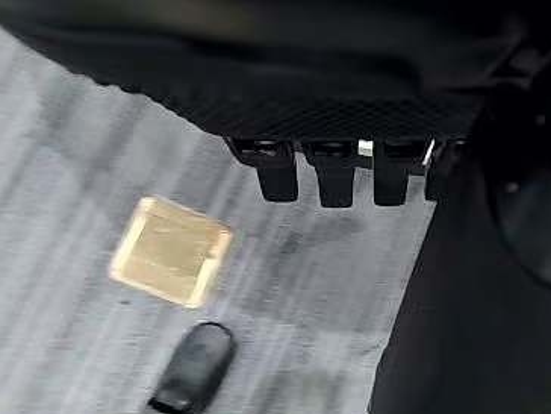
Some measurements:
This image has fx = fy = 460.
Q: Is pixel column 442, row 217 less than 0.04 m from the camera?
A: No
Q: What's the range from the camera to pixel column 279, row 325?
A: 0.609 m
Q: What distance is pixel column 85, row 146 from the camera at?
A: 0.676 m
Q: between pixel column 135, row 181 and pixel column 300, row 97 which is further from camera
A: Pixel column 135, row 181
Q: Please determine how far apart pixel column 300, row 97 and pixel column 442, row 217 are.
A: 0.027 m
